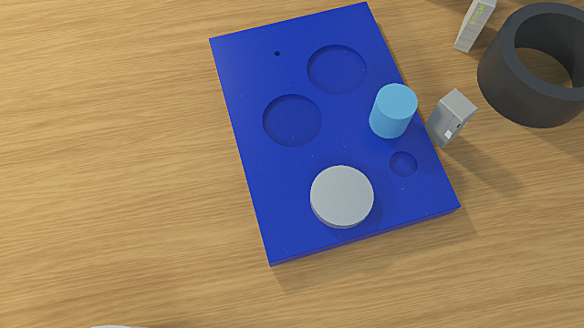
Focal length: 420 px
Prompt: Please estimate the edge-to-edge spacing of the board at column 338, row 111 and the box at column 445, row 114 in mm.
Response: about 5 millimeters

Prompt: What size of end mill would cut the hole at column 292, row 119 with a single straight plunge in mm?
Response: about 51 millimeters

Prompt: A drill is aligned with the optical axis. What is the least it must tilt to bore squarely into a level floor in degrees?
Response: about 22°

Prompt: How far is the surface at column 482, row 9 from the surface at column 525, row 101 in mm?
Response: about 86 millimeters

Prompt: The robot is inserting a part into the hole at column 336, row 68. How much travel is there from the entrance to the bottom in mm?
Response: about 4 millimeters

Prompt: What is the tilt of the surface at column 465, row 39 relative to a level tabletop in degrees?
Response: about 90°

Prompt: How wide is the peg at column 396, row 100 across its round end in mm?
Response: about 32 millimeters

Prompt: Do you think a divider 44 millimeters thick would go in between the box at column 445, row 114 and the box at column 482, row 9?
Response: yes

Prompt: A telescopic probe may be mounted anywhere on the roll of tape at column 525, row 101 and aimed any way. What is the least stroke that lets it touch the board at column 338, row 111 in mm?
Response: about 74 millimeters

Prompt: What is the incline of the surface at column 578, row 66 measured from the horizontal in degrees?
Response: about 90°

